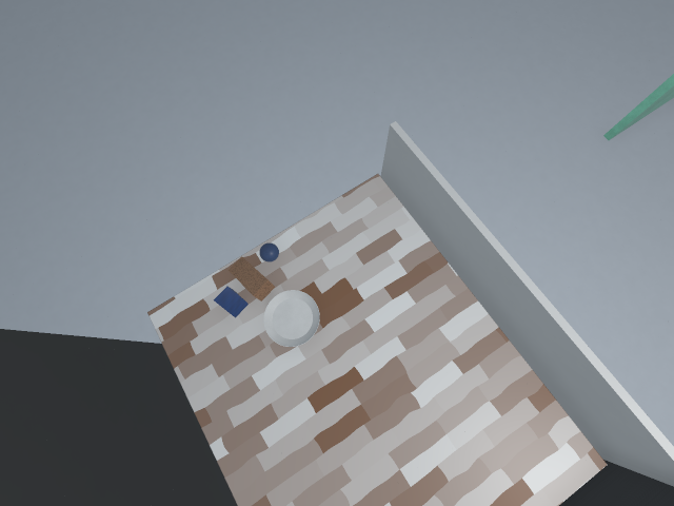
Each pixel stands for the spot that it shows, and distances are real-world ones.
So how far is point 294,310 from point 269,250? Around 19.2 centimetres
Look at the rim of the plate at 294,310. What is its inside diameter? Around 16.0 centimetres
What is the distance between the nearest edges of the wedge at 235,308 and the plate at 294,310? Around 6.4 centimetres
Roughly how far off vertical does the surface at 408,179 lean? Around 0°
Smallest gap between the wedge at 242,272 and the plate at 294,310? Around 2.4 centimetres
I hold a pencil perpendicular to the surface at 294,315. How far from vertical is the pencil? Around 0°
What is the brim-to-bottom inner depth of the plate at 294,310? Around 1.7 centimetres
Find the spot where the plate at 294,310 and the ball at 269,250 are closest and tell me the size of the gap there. Around 9.9 centimetres
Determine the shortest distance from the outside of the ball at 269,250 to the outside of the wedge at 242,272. Around 3.5 centimetres
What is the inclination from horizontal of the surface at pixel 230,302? Around 39°
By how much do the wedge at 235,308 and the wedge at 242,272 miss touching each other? Around 3.0 centimetres
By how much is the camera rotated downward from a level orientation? Around 72°
